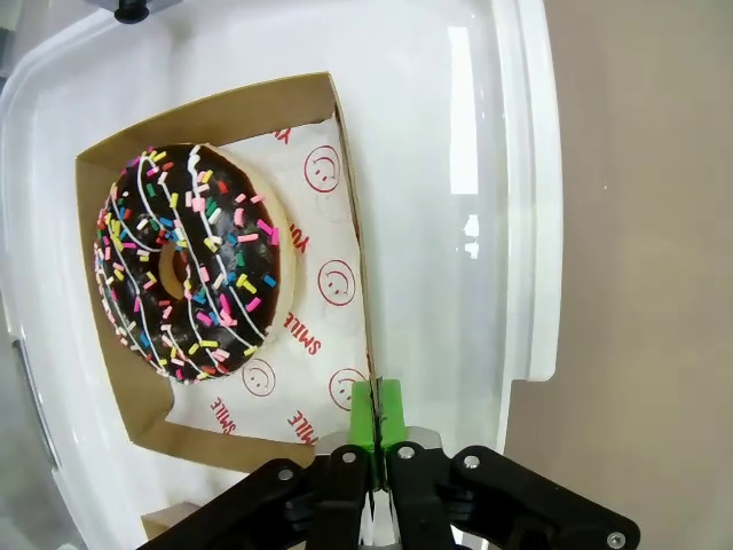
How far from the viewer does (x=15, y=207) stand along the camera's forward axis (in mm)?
198

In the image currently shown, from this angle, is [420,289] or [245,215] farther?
[420,289]

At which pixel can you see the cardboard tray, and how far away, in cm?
(219, 110), 14.2 cm

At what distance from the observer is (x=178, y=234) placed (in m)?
0.129

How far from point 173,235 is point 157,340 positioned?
3.9cm

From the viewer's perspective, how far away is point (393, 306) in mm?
165

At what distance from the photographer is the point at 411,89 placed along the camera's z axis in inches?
5.80

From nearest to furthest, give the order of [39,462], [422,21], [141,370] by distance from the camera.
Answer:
[422,21], [141,370], [39,462]

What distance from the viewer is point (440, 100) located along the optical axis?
0.479ft

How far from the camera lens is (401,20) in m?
0.141

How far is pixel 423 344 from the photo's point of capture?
0.166 m

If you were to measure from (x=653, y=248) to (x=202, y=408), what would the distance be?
22.5cm

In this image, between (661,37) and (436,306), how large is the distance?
16.1 cm

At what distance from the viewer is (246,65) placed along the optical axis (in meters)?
0.158

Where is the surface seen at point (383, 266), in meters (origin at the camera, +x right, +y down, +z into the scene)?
(0.007, -0.006, 0.163)

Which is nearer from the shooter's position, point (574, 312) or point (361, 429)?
point (361, 429)

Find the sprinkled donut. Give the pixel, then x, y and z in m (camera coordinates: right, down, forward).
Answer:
(189, 265), at (-0.059, -0.005, 0.130)

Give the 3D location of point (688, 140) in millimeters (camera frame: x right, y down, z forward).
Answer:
(140, -61, 133)

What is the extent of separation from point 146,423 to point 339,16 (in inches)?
8.22
